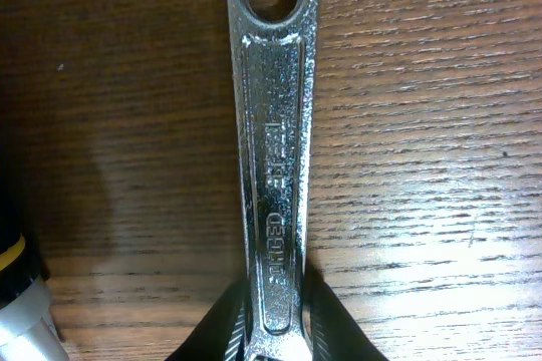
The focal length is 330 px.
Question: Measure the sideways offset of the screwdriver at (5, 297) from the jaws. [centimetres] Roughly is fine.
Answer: 7cm left.

